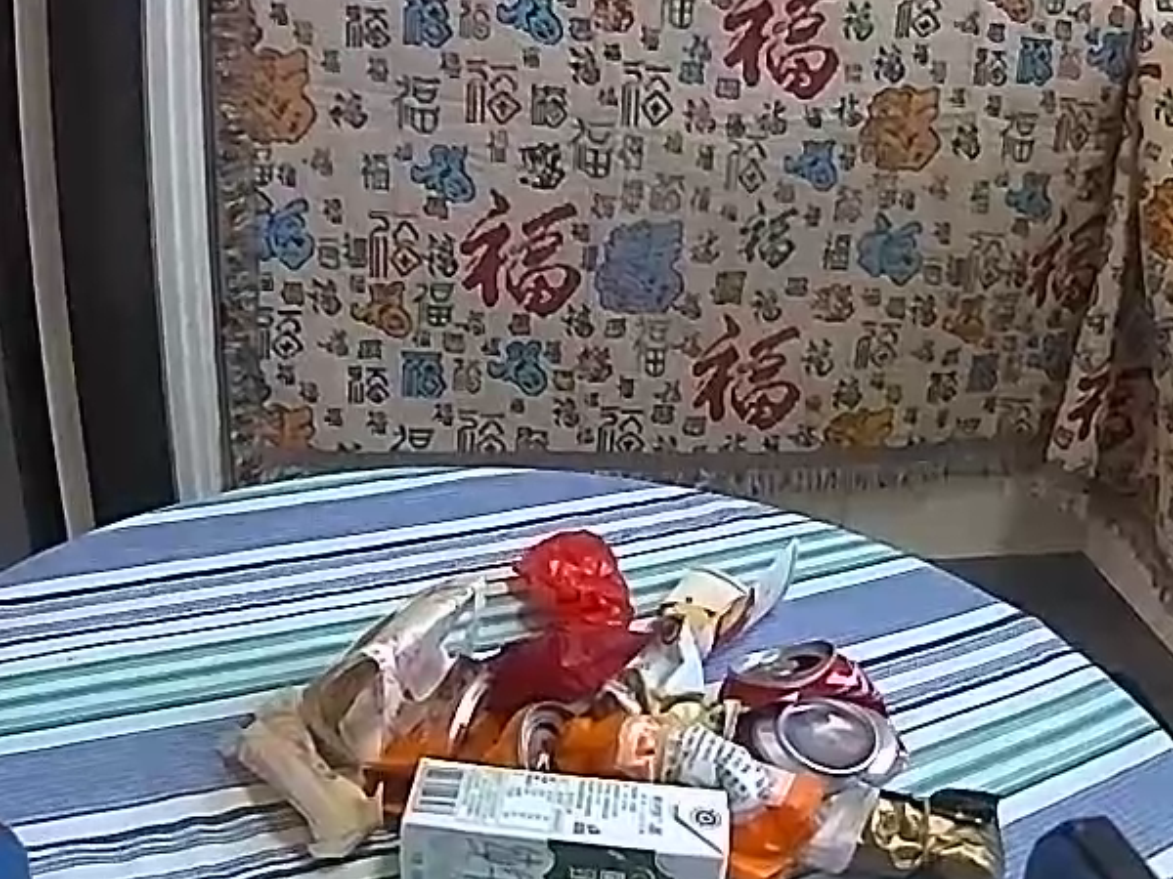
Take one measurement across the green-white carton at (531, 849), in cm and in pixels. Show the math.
Real size: about 11.3 cm
Opposite edges: (397, 835), (723, 870)
Size in pixels = sqrt((723 - 397)^2 + (870 - 835)^2) = 328 px
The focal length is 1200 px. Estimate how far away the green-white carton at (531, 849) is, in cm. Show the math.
Distance = focal length * real size / size in pixels = 1200 * 11.3 / 328 = 41.3 cm
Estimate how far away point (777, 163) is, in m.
1.092
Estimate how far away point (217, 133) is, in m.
1.026
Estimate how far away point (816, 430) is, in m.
1.225
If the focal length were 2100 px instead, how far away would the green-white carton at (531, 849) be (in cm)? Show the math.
Distance = focal length * real size / size in pixels = 2100 * 11.3 / 328 = 72.3 cm
